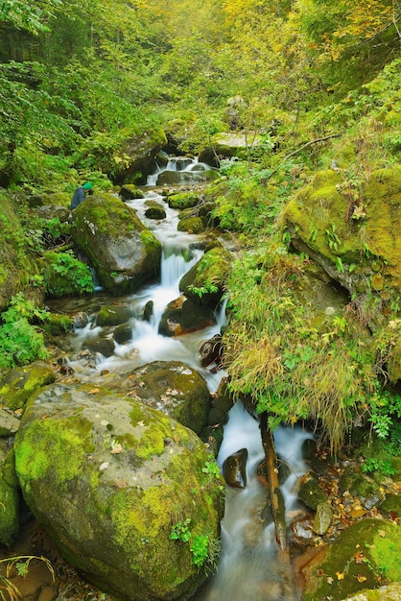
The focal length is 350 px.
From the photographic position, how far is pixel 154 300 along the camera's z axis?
869 cm

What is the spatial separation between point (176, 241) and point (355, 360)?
263 inches

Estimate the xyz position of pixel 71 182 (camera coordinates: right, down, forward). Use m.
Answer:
(-3.75, -3.41, 10.22)

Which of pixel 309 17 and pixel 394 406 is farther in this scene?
pixel 309 17

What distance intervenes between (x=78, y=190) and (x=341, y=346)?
9005 mm

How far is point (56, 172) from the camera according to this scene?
341 inches

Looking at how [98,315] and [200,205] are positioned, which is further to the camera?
[200,205]

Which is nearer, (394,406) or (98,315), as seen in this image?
(394,406)

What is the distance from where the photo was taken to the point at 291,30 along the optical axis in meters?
11.3

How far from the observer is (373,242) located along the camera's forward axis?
4.27 metres

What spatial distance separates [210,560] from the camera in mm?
3475

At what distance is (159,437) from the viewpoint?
3789 millimetres

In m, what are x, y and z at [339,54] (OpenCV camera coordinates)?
(2.77, -4.92, 7.04)

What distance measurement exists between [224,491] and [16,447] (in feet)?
7.87

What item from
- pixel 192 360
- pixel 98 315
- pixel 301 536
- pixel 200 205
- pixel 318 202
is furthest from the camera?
pixel 200 205

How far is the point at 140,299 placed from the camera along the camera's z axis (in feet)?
28.7

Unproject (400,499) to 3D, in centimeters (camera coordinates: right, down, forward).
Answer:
(223, 221, 391)

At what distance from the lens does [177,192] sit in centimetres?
1370

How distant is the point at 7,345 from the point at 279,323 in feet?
14.6

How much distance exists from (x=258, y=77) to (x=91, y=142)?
17.6 ft

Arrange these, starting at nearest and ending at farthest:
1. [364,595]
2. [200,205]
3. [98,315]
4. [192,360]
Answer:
[364,595]
[192,360]
[98,315]
[200,205]

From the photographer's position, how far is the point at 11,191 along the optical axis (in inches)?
338

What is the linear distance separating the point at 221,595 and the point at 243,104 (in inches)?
502
